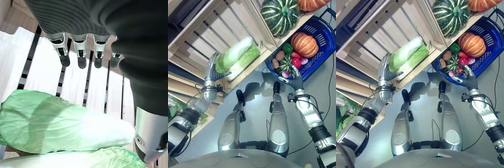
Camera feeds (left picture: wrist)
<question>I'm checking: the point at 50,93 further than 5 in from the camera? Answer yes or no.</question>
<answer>Yes.</answer>
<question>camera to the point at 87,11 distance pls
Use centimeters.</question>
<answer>~6.5 cm.</answer>
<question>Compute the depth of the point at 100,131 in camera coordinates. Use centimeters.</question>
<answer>~22.9 cm.</answer>
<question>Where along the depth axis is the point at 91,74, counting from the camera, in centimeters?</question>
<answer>~34.9 cm.</answer>
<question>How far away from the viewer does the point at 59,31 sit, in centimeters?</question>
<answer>~9.2 cm.</answer>
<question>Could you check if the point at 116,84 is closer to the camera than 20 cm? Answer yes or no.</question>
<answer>No.</answer>
